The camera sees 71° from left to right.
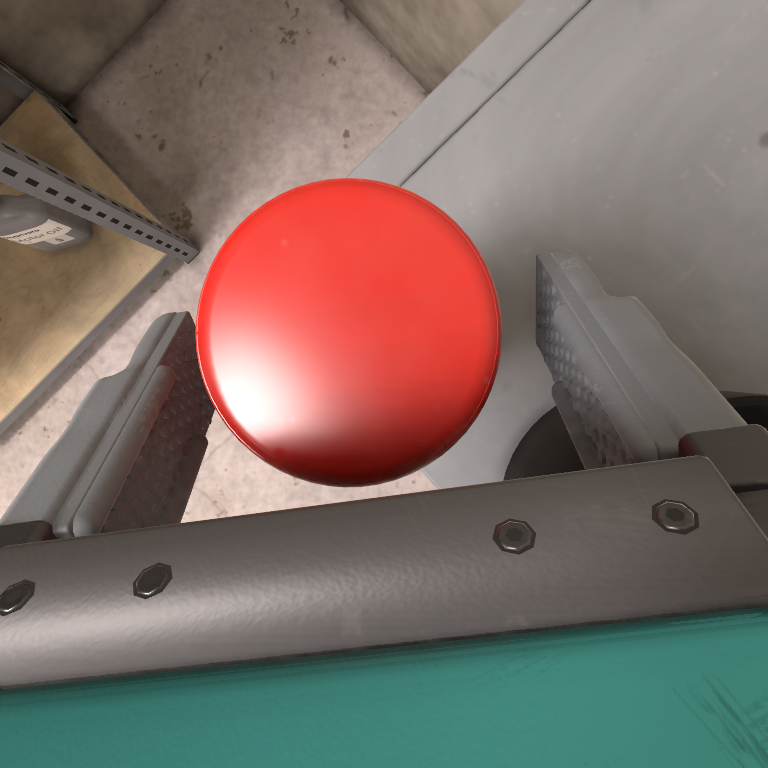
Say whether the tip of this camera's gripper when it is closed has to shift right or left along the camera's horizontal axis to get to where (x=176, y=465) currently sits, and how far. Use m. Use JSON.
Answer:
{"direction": "left", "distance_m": 0.045}

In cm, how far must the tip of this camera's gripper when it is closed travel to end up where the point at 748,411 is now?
17.0

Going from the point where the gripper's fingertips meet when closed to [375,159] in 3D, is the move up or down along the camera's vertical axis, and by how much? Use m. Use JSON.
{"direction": "up", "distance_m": 0.101}

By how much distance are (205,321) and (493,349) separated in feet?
0.19

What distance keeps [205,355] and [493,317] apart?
0.06 metres

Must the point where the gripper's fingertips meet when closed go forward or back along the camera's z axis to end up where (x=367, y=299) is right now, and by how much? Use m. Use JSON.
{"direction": "back", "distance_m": 0.047}

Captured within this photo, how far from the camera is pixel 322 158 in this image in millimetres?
1176

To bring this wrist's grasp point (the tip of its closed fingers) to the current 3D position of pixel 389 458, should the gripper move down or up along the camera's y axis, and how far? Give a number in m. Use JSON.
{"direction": "down", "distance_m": 0.032}

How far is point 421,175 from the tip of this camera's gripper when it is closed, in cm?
15.6

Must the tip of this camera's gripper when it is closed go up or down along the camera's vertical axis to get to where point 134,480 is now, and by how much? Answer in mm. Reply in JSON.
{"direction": "down", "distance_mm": 36}

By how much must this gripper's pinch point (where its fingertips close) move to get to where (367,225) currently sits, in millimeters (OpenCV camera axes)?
(2, -15, -47)

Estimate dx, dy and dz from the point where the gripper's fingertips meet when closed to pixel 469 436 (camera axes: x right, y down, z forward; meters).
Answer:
(0.050, 0.044, 0.128)

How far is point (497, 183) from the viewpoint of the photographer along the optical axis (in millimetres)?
274

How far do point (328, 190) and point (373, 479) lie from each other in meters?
0.06

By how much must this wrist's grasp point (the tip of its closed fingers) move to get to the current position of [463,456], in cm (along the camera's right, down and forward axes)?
(4.7, 5.5, 12.8)

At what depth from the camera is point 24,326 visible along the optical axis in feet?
3.71

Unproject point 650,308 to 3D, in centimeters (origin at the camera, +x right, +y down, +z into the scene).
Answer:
(13.6, -3.8, 27.2)

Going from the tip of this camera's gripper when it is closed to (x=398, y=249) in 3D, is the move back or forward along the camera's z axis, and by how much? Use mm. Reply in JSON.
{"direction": "back", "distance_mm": 48}

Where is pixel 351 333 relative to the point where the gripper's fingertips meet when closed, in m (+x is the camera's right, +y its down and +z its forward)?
(-0.002, 0.007, -0.046)

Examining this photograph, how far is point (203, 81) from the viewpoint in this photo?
1187 millimetres
